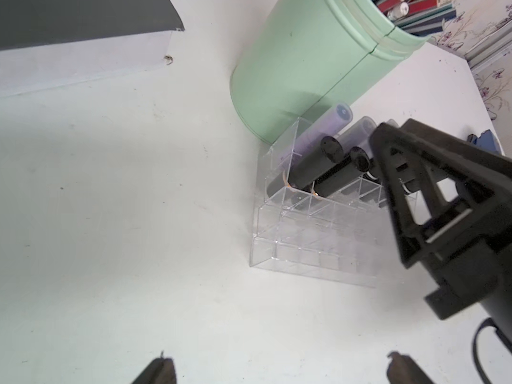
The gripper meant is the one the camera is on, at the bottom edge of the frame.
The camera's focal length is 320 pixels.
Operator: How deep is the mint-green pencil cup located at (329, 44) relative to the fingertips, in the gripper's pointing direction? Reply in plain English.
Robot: Along the tool axis, the mint-green pencil cup located at (329, 44) sits beyond the tool tip by 17.2 centimetres.
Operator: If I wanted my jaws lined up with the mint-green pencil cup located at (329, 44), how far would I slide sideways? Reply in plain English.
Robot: The left/right gap between the gripper fingers and the mint-green pencil cup located at (329, 44) measures 3.1 centimetres right.
